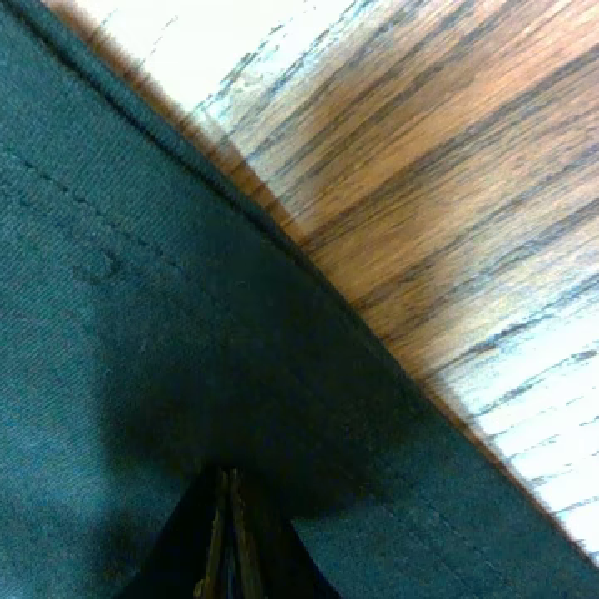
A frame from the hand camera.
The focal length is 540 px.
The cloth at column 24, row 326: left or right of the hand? left
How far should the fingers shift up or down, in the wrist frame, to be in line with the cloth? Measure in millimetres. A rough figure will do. up by 32 mm
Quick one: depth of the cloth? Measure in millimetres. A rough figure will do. 85 mm
